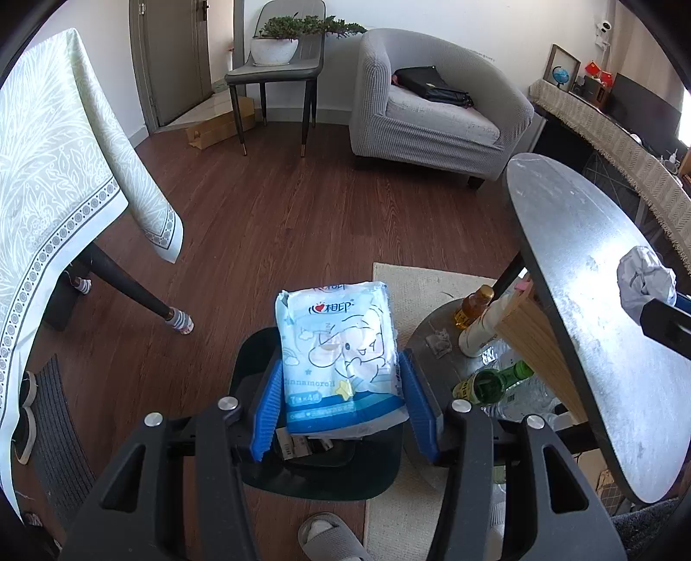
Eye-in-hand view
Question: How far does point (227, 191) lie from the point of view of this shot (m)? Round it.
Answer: around 0.96 metres

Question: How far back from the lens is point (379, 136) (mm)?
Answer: around 878 millimetres

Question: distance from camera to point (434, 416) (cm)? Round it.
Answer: around 7 centimetres

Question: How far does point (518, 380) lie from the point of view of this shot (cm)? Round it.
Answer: around 29 centimetres

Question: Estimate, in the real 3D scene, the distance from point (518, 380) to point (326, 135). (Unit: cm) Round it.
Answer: around 142 centimetres

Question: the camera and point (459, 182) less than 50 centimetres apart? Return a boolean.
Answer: false

